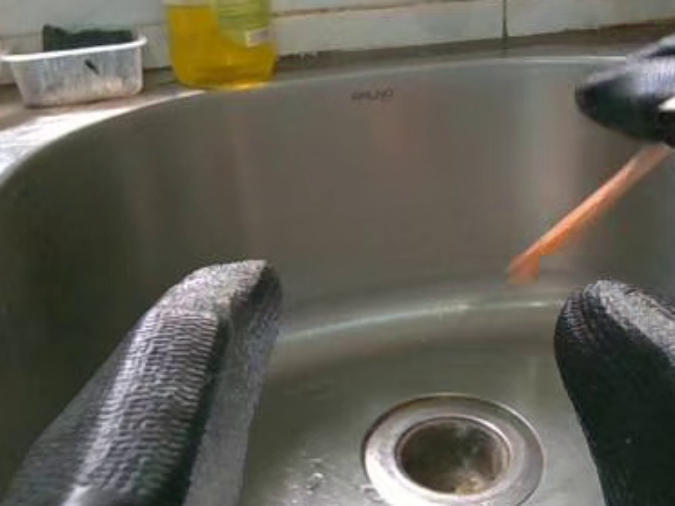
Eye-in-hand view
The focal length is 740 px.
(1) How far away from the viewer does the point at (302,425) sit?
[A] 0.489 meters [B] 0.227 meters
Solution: [A]
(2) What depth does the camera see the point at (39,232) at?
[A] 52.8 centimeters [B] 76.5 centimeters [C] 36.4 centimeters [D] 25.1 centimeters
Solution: [C]
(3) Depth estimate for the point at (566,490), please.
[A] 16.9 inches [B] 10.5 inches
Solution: [A]
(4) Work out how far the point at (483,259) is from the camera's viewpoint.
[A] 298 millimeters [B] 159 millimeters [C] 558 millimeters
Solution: [C]
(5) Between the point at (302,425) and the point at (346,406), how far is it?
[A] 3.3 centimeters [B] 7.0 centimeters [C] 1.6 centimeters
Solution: [A]
